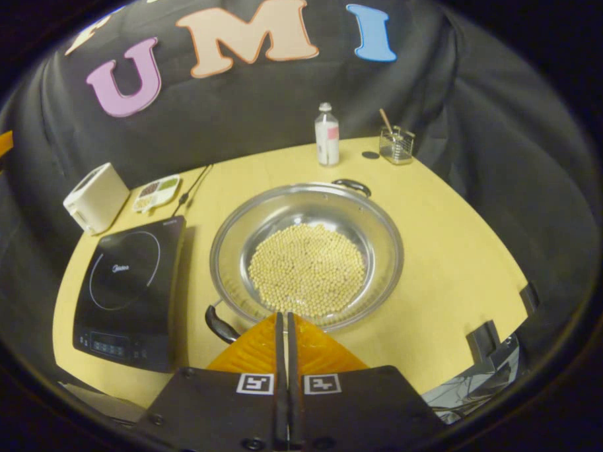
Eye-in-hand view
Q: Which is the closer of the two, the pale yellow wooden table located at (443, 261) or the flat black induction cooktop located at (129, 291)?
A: Closer: the flat black induction cooktop
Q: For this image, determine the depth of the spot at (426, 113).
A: Roughly 61.3 centimeters.
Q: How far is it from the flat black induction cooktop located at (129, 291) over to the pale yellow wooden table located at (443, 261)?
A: roughly 54.6 centimeters
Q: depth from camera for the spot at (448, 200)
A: About 42.6 centimeters from the camera.
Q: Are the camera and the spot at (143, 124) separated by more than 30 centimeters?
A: Yes.
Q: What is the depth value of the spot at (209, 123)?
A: Around 51.5 centimeters.
